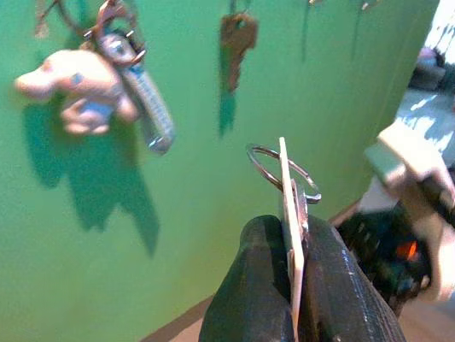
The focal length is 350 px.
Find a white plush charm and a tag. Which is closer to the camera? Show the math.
White plush charm: at (79, 73), depth ≈ 16.3 cm
Tag: at (160, 132), depth ≈ 20.0 cm
Compare the depths: 16.3 < 20.0
Closer to the camera: white plush charm
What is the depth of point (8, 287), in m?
0.207
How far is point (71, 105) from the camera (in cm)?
17.1
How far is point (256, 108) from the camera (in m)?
0.301
